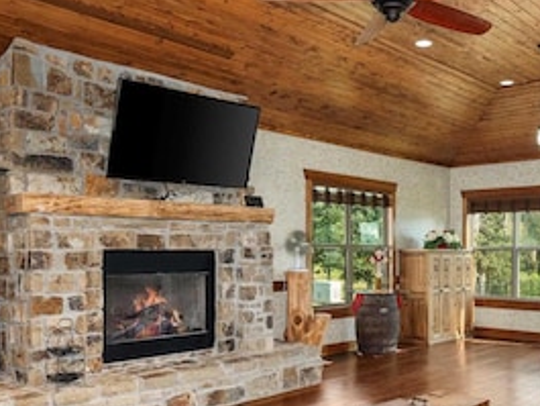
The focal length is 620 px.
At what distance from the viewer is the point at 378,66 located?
22.7 ft

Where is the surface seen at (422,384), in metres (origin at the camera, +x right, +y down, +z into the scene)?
(1.58, 1.87, 6.12)

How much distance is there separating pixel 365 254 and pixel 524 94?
10.1 feet

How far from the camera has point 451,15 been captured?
385cm

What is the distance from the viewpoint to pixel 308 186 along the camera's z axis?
805 cm

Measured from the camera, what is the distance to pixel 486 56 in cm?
665

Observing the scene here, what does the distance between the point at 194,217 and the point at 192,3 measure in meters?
1.82

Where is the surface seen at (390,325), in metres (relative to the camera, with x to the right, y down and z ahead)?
(1.60, 1.61, 7.98)

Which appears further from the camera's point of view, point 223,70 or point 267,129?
point 267,129

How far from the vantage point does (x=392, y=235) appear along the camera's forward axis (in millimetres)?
9118

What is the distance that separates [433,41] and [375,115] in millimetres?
1719

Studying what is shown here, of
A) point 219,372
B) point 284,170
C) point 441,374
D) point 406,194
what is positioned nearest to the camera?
point 219,372

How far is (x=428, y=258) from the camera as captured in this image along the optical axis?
348 inches

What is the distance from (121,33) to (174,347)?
2.76m

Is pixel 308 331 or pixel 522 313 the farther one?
pixel 522 313

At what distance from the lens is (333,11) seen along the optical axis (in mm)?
5706

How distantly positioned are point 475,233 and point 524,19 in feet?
16.3

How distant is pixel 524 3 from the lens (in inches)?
205

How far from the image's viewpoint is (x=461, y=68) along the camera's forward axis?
7.14 metres

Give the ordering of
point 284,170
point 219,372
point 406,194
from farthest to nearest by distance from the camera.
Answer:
1. point 406,194
2. point 284,170
3. point 219,372

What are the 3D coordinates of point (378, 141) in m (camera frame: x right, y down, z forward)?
(1.55, -0.85, 8.75)

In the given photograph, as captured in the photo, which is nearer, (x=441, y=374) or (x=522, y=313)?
(x=441, y=374)

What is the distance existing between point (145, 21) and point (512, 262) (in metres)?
6.63
